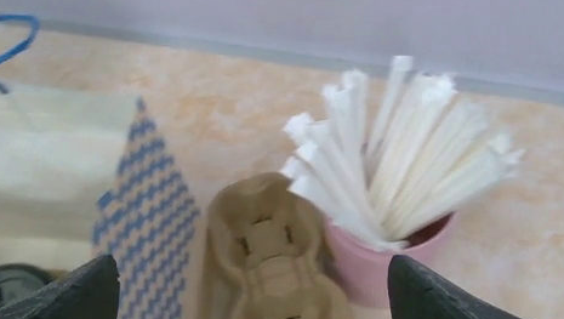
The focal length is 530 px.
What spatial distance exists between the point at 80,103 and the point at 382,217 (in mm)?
262

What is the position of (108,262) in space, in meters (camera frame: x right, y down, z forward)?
(-0.045, 0.027, 0.133)

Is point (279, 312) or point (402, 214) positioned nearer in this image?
point (402, 214)

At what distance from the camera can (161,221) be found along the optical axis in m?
0.391

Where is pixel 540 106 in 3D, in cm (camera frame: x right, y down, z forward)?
(31.2, -6.4, 64.6)

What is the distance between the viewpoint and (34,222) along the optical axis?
0.529 meters

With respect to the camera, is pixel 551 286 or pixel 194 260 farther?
pixel 551 286

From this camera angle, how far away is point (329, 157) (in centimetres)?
38.6

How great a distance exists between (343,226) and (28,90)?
0.246m

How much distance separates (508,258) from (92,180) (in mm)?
419

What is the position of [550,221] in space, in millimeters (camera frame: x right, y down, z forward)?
(288, 67, 567)

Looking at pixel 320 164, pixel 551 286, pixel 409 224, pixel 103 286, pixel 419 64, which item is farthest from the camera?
pixel 419 64

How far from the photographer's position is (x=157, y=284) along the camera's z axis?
386 millimetres

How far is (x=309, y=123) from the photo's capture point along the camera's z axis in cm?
38.7

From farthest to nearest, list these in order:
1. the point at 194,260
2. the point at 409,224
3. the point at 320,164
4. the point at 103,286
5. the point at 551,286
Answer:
the point at 551,286 → the point at 194,260 → the point at 409,224 → the point at 320,164 → the point at 103,286

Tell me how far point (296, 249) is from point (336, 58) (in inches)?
11.36

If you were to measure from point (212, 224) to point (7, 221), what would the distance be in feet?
0.718

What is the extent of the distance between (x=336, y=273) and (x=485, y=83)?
341mm

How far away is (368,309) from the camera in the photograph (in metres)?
0.527

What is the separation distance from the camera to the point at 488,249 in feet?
1.819

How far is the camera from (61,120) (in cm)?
37.3

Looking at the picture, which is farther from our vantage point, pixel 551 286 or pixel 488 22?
pixel 488 22

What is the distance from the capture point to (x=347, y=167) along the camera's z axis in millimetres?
402
